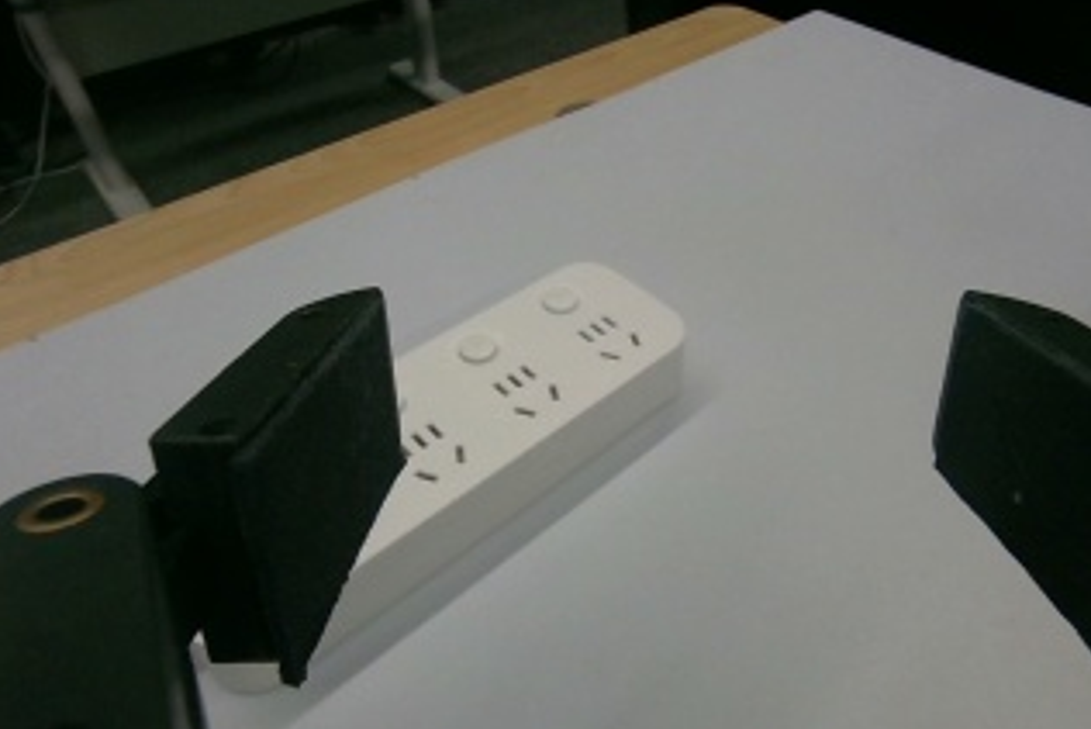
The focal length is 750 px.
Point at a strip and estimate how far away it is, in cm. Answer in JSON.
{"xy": [523, 405], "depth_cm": 27.4}
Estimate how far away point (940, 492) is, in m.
0.289
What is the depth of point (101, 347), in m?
0.332
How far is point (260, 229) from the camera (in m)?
0.412
